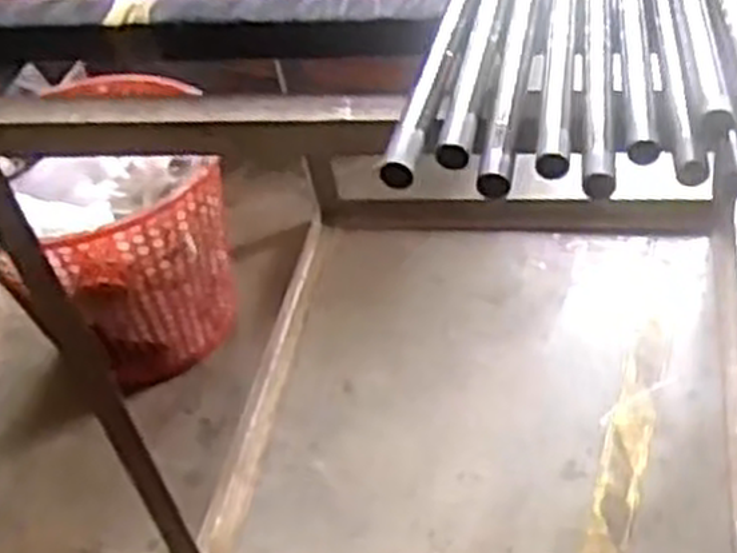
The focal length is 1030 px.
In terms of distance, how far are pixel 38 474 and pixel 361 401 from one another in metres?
0.32

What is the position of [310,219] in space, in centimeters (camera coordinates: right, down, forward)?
(-6.4, -7.1, 131.8)

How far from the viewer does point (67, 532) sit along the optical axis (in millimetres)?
1103

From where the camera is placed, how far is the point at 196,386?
119.8 cm

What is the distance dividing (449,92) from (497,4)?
0.10 metres

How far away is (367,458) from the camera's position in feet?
3.60

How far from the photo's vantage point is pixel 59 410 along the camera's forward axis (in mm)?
1179

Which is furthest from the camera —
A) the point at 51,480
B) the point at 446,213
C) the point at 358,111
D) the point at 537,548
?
the point at 446,213

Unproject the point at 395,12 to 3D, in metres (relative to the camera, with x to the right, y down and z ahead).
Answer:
(0.019, -0.167, 0.657)

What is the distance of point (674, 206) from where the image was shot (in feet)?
4.15

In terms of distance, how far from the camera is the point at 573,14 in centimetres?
59.1

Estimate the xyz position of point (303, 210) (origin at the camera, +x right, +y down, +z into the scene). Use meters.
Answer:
(-0.074, -0.084, 1.344)

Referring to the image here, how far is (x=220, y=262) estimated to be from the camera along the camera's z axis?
1168mm

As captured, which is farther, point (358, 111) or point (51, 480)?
point (51, 480)

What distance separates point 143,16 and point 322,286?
2.028ft

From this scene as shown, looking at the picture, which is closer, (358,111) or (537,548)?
(358,111)

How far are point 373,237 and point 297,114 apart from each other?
648mm

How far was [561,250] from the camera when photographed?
125.2 cm

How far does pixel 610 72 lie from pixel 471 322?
66.8 cm

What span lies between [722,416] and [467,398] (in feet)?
0.90

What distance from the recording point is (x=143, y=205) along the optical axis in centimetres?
110.5

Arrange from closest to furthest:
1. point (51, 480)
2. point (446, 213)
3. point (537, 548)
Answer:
point (537, 548) → point (51, 480) → point (446, 213)
